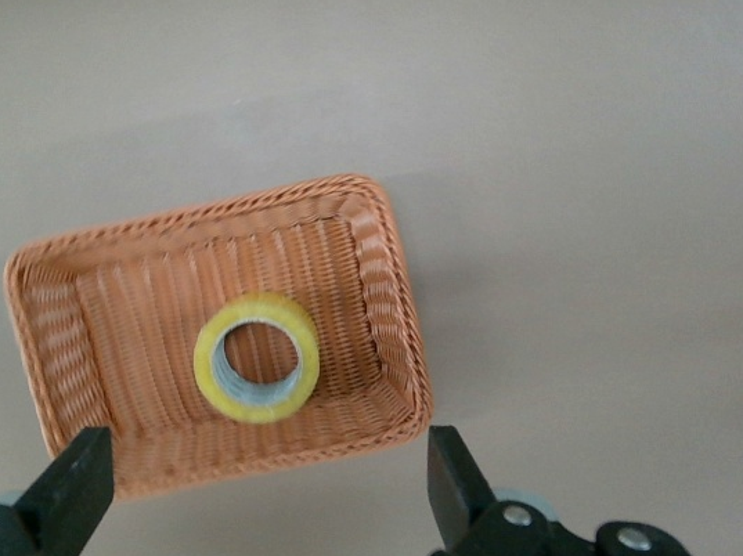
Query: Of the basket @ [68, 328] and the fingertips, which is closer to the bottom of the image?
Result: The fingertips are closer to the bottom edge than the basket @ [68, 328].
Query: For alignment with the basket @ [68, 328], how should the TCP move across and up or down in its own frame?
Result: It's 21.5 centimeters to the left and 5.6 centimeters down.
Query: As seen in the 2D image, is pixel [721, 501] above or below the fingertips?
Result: In the 2D image, pixel [721, 501] is below the fingertips.
